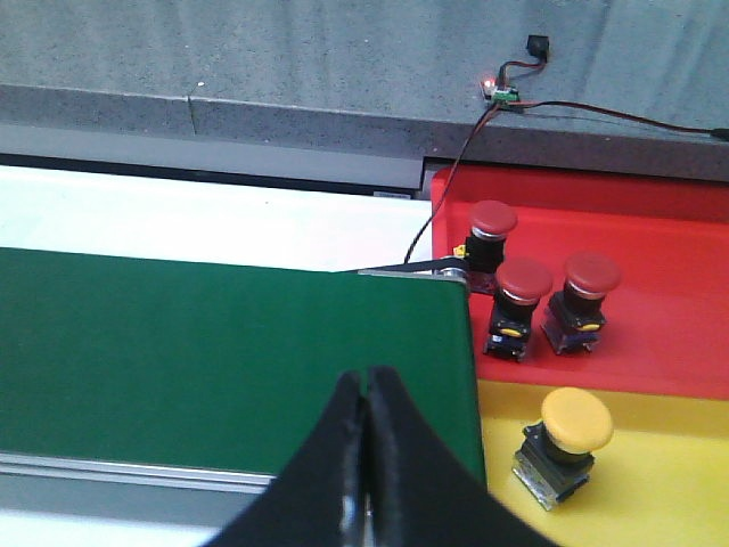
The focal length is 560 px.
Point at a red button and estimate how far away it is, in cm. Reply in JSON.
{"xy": [522, 278], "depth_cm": 38.3}
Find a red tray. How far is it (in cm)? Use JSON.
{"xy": [664, 228], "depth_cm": 55.0}
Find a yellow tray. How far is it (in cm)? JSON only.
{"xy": [656, 490], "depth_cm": 35.4}
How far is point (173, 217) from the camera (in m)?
0.538
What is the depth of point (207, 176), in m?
0.585
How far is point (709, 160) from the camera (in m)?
0.503
